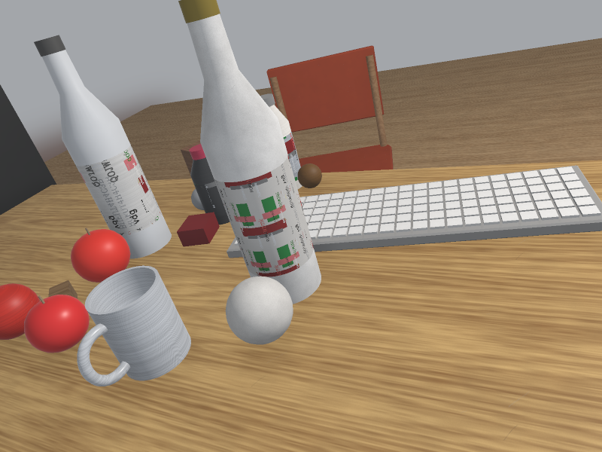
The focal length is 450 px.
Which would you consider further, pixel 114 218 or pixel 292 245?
pixel 114 218

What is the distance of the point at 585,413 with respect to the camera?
30.5 centimetres

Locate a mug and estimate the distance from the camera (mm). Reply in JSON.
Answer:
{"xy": [134, 327], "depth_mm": 404}

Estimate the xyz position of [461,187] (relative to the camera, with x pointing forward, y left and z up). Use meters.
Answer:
(0.570, -0.204, 0.049)

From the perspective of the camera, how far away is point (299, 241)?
45.6cm

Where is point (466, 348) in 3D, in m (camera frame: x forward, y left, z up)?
(0.375, -0.138, -0.102)

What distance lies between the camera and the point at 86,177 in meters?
0.596

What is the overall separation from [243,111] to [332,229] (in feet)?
0.714

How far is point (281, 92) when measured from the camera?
1.796 metres

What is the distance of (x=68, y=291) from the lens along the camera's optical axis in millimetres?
577

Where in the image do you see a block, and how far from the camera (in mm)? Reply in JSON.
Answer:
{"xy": [198, 229], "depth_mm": 630}

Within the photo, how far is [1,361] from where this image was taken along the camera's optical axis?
51.9 cm

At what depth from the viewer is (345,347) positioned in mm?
409

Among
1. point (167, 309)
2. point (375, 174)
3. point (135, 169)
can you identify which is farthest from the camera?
point (375, 174)

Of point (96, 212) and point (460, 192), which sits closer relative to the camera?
point (460, 192)

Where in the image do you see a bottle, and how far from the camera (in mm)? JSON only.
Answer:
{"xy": [250, 162], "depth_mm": 400}

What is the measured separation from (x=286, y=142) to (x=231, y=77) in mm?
303

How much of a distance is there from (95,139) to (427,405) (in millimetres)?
490

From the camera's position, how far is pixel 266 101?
26.07 inches

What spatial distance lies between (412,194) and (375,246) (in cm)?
10.7
